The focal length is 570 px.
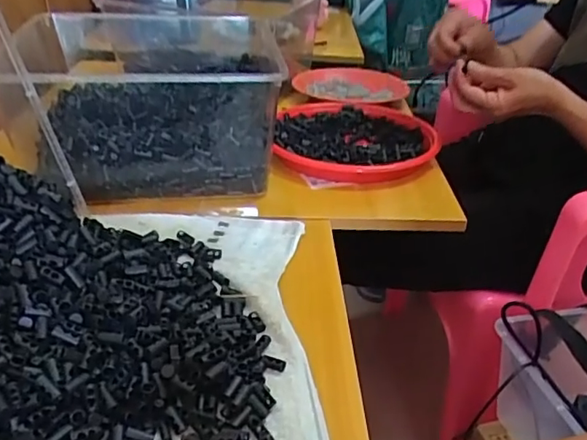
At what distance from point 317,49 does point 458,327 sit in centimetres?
68.3

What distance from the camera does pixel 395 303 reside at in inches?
50.12

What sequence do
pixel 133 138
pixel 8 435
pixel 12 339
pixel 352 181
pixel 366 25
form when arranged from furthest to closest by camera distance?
pixel 366 25, pixel 352 181, pixel 133 138, pixel 12 339, pixel 8 435

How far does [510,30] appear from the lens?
204.3cm

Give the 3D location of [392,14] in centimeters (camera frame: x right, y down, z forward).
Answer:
(27.9, -56.6, 162.6)

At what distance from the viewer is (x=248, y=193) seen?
660 millimetres

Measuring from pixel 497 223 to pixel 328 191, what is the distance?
0.34 metres

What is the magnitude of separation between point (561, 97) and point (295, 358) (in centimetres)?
50.6

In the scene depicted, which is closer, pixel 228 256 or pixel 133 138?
pixel 228 256

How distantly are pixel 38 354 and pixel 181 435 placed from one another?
10.8cm

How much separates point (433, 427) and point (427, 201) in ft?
2.16

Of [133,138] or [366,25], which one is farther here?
[366,25]

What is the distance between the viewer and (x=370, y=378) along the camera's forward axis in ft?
3.94

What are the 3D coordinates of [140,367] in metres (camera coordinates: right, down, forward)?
(-0.103, 0.100, 0.385)

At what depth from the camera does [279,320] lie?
459 mm

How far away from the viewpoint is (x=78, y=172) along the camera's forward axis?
0.62 metres

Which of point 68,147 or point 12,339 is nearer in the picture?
point 12,339

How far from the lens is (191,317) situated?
459 mm

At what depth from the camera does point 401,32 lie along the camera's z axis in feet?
5.63

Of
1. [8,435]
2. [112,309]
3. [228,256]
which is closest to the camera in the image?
[8,435]

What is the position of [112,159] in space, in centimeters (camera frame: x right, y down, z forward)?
(-19.0, -6.2, 62.8)

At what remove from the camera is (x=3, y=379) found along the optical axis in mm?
355

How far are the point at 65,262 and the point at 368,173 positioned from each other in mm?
373
